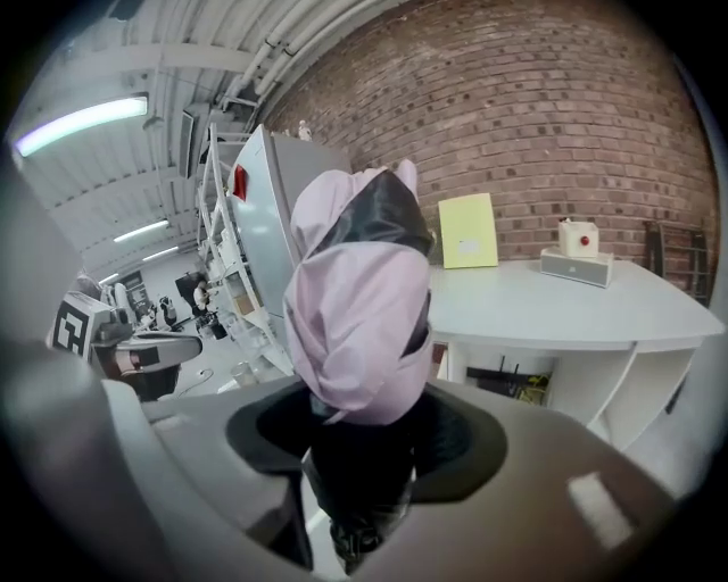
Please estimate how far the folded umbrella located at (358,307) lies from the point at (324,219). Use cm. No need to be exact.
5
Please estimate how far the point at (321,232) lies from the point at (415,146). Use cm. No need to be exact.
98
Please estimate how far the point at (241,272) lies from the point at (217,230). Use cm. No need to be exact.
74
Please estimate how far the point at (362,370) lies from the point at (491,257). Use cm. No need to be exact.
79
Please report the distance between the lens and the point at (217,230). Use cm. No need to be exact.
118
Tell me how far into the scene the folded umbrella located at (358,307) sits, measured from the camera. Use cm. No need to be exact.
6
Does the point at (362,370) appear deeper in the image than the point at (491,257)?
nope
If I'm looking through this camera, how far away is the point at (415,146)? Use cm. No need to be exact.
70
